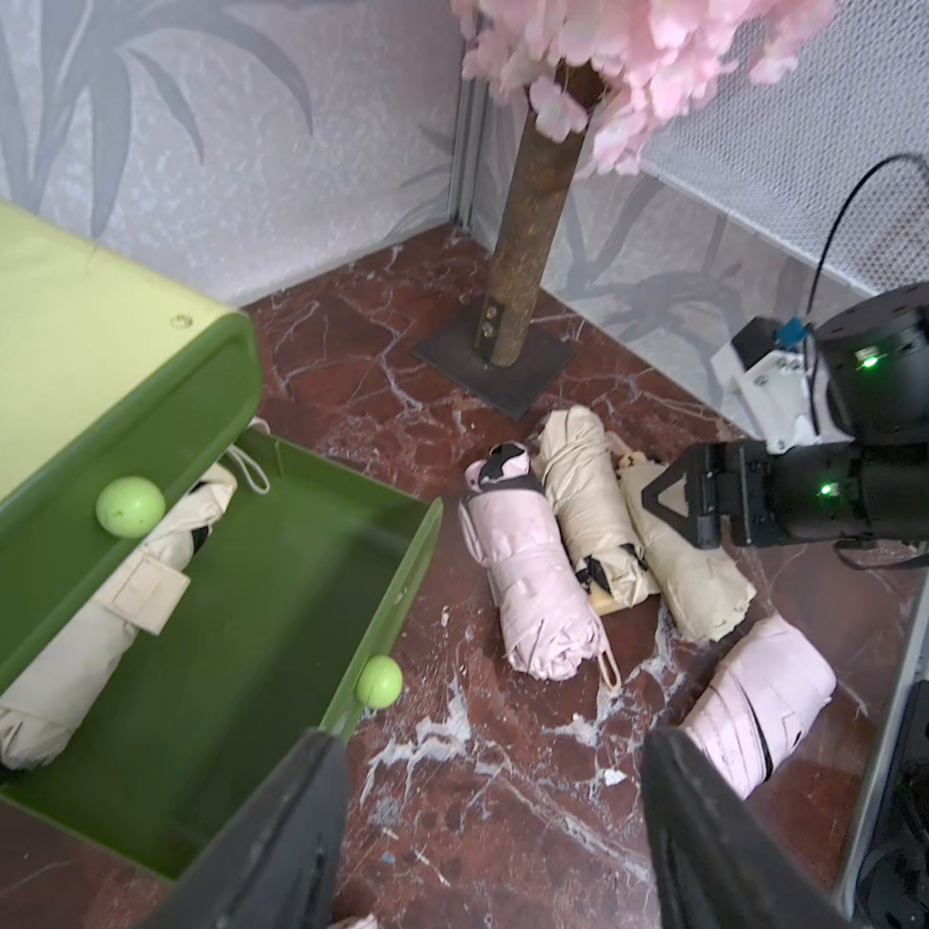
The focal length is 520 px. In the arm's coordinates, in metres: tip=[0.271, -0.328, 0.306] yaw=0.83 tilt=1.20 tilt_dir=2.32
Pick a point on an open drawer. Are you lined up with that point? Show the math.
Open drawer: at (237, 682)
Spot straight below the gripper: (397, 894)
Error right in the image ~ -0.101 m
Error up in the image ~ 0.079 m
Image right, in the arm's axes = (cos(yaw), sin(yaw)) = (cos(0.83), sin(0.83)) = (0.675, 0.738)
Image up, in the arm's axes = (-sin(yaw), cos(yaw)) = (-0.738, 0.675)
Move = error right * image right + error up * image up = -0.101 * (0.675, 0.738) + 0.079 * (-0.738, 0.675) = (-0.126, -0.021) m
Target = tip + move = (0.271, -0.328) + (-0.126, -0.021) = (0.145, -0.349) m
Length of the move = sqrt((-0.126)**2 + (-0.021)**2) = 0.128 m
Lined up (within 0.02 m)? 0.128 >= 0.02, so no
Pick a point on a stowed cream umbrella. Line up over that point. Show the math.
Stowed cream umbrella: at (75, 642)
Spot straight below the gripper: (397, 894)
Error right in the image ~ -0.163 m
Error up in the image ~ 0.075 m
Image right, in the arm's axes = (cos(yaw), sin(yaw)) = (cos(0.83), sin(0.83)) = (0.675, 0.738)
Image up, in the arm's axes = (-sin(yaw), cos(yaw)) = (-0.738, 0.675)
Move = error right * image right + error up * image up = -0.163 * (0.675, 0.738) + 0.075 * (-0.738, 0.675) = (-0.165, -0.070) m
Target = tip + move = (0.271, -0.328) + (-0.165, -0.070) = (0.106, -0.398) m
Length of the move = sqrt((-0.165)**2 + (-0.070)**2) = 0.179 m
Lined up already (within 0.02 m)? 0.179 >= 0.02, so no
